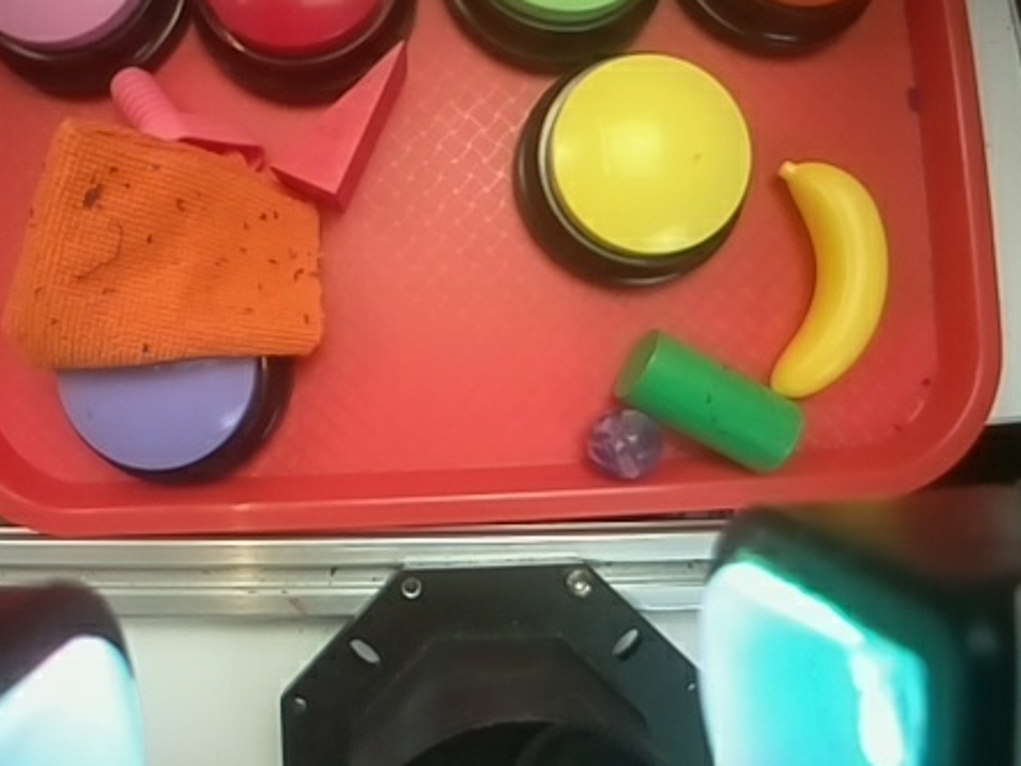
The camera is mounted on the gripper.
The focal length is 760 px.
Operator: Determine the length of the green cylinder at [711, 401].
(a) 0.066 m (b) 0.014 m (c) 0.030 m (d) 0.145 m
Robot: (a)
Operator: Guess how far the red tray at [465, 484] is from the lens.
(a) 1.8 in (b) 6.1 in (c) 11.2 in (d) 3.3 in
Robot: (c)
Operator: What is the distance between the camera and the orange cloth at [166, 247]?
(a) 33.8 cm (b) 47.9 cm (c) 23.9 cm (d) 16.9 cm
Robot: (c)
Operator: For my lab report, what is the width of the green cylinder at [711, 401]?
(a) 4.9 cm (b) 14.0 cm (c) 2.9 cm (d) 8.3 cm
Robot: (c)
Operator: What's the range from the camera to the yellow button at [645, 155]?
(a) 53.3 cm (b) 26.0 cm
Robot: (b)
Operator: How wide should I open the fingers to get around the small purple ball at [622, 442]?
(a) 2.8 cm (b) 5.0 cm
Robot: (a)
